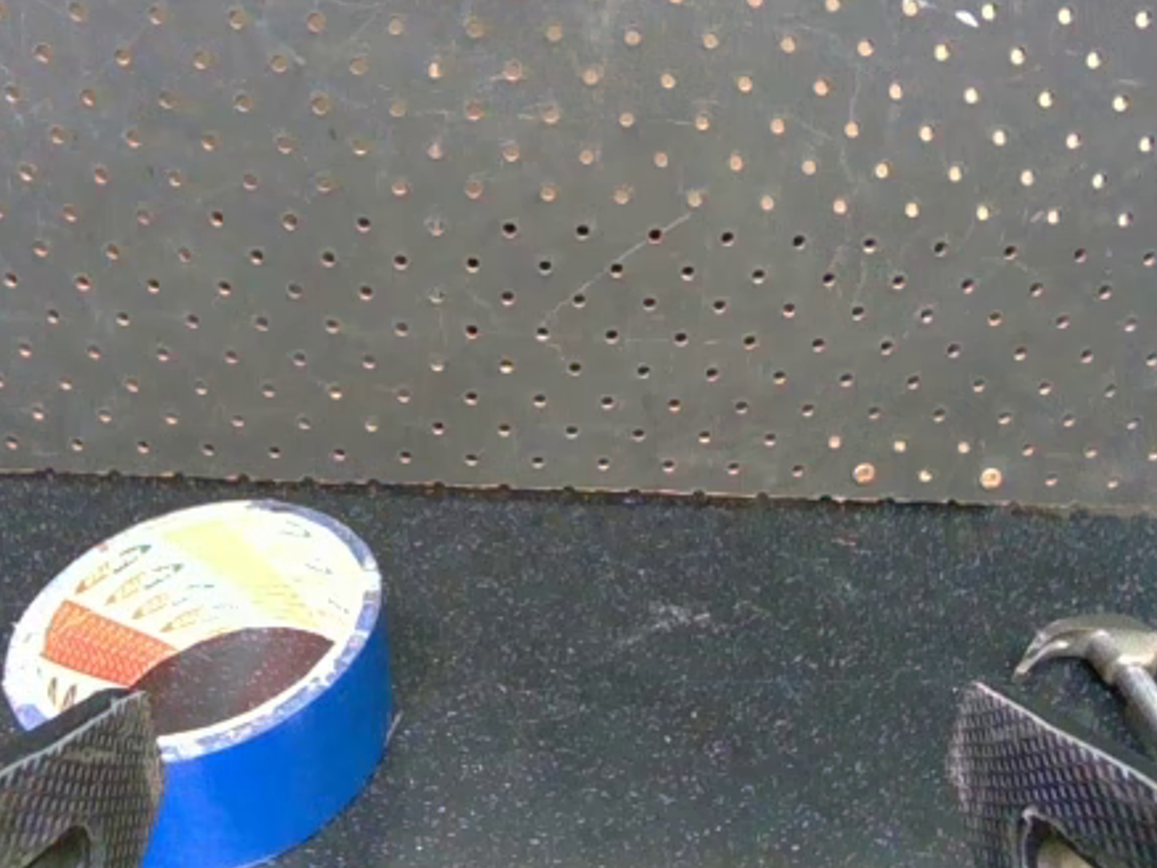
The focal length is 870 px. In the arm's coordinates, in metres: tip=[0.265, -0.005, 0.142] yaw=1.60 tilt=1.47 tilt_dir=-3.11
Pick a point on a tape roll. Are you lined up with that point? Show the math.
Tape roll: at (210, 612)
Going straight down, the gripper lands: below the picture
Error right in the picture ≈ -0.106 m
Error up in the picture ≈ 0.124 m
Picture right, in the arm's axes = (cos(yaw), sin(yaw)) = (cos(1.60), sin(1.60)) = (-0.029, 1.000)
Picture up, in the arm's axes = (-sin(yaw), cos(yaw)) = (-1.000, -0.029)
Move = error right × picture right + error up × picture up = -0.106 × (-0.029, 1.000) + 0.124 × (-1.000, -0.029) = (-0.121, -0.110) m
Goal = tip + move = (0.265, -0.005) + (-0.121, -0.110) = (0.144, -0.115) m
Length of the move = √((-0.121)² + (-0.110)²) = 0.164 m
Lined up (within 0.02 m)? 0.164 ≥ 0.02, so no
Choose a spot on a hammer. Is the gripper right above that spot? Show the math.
Hammer: at (1118, 641)
Going straight down, the gripper lands: below the picture
Error right in the picture ≈ 0.180 m
Error up in the picture ≈ 0.128 m
Picture right, in the arm's axes = (cos(yaw), sin(yaw)) = (cos(1.60), sin(1.60)) = (-0.029, 1.000)
Picture up, in the arm's axes = (-sin(yaw), cos(yaw)) = (-1.000, -0.029)
Move = error right × picture right + error up × picture up = 0.180 × (-0.029, 1.000) + 0.128 × (-1.000, -0.029) = (-0.133, 0.176) m
Goal = tip + move = (0.265, -0.005) + (-0.133, 0.176) = (0.132, 0.171) m
Length of the move = √((-0.133)² + 0.176²) = 0.221 m
Lined up (within 0.02 m)? 0.221 ≥ 0.02, so no
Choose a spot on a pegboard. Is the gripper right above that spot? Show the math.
Pegboard: at (853, 226)
Going straight down, the gripper lands: below the picture
Error right in the picture ≈ 0.099 m
Error up in the picture ≈ 0.229 m
Picture right, in the arm's axes = (cos(yaw), sin(yaw)) = (cos(1.60), sin(1.60)) = (-0.029, 1.000)
Picture up, in the arm's axes = (-sin(yaw), cos(yaw)) = (-1.000, -0.029)
Move = error right × picture right + error up × picture up = 0.099 × (-0.029, 1.000) + 0.229 × (-1.000, -0.029) = (-0.232, 0.092) m
Goal = tip + move = (0.265, -0.005) + (-0.232, 0.092) = (0.033, 0.087) m
Length of the move = √((-0.232)² + 0.092²) = 0.250 m
Lined up (within 0.02 m)? 0.250 ≥ 0.02, so no
